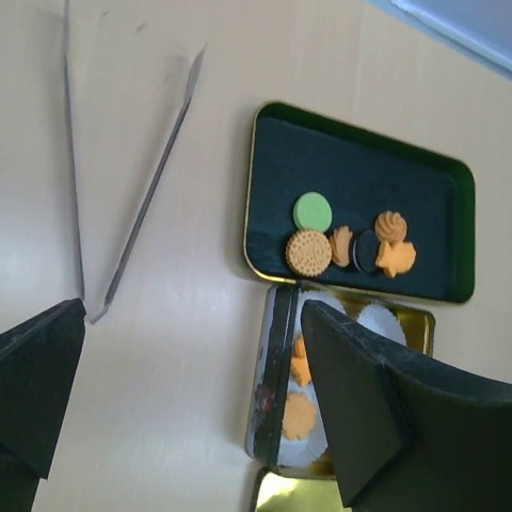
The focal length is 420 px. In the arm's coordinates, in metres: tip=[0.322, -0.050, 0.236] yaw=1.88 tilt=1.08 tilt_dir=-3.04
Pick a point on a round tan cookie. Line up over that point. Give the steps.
Round tan cookie: at (308, 250)
Spot straight below the gripper: (105, 318)
Gap right in the image ≈ 0.195 m
Gap up in the image ≈ 0.069 m
Image right, in the arm's axes = (cos(yaw), sin(yaw)) = (cos(1.88), sin(1.88)) = (-0.304, 0.953)
Image up, in the arm's axes = (-sin(yaw), cos(yaw)) = (-0.953, -0.304)
Move = gap right · image right + gap up · image up = 0.195 · (-0.304, 0.953) + 0.069 · (-0.953, -0.304) = (-0.125, 0.165) m
New position = tip + move = (0.322, -0.050) + (-0.125, 0.165) = (0.197, 0.115) m
Length of the move = √((-0.125)² + 0.165²) = 0.207 m
Lined up to begin with (within 0.02 m)? 0.207 ≥ 0.02, so no
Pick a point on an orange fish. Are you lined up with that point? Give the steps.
Orange fish: at (396, 256)
Spot straight below the gripper: (105, 318)
Gap right in the image ≈ 0.305 m
Gap up in the image ≈ 0.067 m
Image right, in the arm's axes = (cos(yaw), sin(yaw)) = (cos(1.88), sin(1.88)) = (-0.304, 0.953)
Image up, in the arm's axes = (-sin(yaw), cos(yaw)) = (-0.953, -0.304)
Move = gap right · image right + gap up · image up = 0.305 · (-0.304, 0.953) + 0.067 · (-0.953, -0.304) = (-0.157, 0.270) m
New position = tip + move = (0.322, -0.050) + (-0.157, 0.270) = (0.165, 0.220) m
Length of the move = √((-0.157)² + 0.270²) = 0.312 m
Lined up (within 0.02 m)? 0.312 ≥ 0.02, so no
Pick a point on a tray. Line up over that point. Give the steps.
Tray: at (368, 173)
Spot straight below the gripper: (105, 318)
Gap right in the image ≈ 0.292 m
Gap up in the image ≈ 0.167 m
Image right, in the arm's axes = (cos(yaw), sin(yaw)) = (cos(1.88), sin(1.88)) = (-0.304, 0.953)
Image up, in the arm's axes = (-sin(yaw), cos(yaw)) = (-0.953, -0.304)
Move = gap right · image right + gap up · image up = 0.292 · (-0.304, 0.953) + 0.167 · (-0.953, -0.304) = (-0.248, 0.228) m
New position = tip + move = (0.322, -0.050) + (-0.248, 0.228) = (0.074, 0.178) m
Length of the move = √((-0.248)² + 0.228²) = 0.337 m
Lined up to begin with (within 0.02 m)? 0.337 ≥ 0.02, so no
